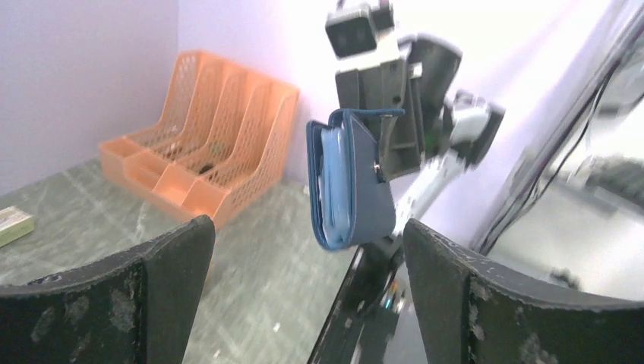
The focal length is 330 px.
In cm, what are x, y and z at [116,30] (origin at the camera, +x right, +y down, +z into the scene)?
(-48.0, -36.1, 76.1)

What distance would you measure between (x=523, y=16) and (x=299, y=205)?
2.185 feet

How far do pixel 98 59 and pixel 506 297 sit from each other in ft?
3.056

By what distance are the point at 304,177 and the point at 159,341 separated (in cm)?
91.4

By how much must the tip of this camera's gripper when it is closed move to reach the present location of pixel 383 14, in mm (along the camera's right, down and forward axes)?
(60, -165, 135)

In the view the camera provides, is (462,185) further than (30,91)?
Yes

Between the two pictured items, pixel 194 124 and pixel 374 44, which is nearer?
pixel 374 44

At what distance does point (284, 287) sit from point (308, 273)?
0.223 feet

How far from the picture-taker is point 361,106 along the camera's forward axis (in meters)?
0.284

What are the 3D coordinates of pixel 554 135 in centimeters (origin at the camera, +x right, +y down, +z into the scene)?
(50.7, -10.6, 70.4)

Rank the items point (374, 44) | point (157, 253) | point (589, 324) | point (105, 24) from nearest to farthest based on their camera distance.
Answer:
point (589, 324)
point (157, 253)
point (374, 44)
point (105, 24)

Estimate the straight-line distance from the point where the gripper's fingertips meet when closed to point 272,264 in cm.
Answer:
57.4

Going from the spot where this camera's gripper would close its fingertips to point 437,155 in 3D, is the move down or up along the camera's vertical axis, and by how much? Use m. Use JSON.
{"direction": "up", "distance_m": 0.055}

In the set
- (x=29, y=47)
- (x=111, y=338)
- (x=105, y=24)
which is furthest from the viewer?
(x=105, y=24)

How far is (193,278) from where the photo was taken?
0.406 ft

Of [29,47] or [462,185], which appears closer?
[29,47]

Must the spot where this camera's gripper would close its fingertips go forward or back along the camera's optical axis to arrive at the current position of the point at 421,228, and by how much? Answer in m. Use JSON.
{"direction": "back", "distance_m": 0.025}

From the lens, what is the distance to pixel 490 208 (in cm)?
85.8

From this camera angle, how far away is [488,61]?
73.0 centimetres

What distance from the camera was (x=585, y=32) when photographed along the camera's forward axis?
0.667 meters

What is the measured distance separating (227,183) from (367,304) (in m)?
0.461

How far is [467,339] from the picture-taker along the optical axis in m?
0.084

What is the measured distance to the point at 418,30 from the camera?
2.433 feet

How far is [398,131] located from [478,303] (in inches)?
8.57

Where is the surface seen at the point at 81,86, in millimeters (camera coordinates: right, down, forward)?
(-547, -222, 740)

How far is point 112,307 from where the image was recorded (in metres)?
0.076

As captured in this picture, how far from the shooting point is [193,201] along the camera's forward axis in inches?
28.98
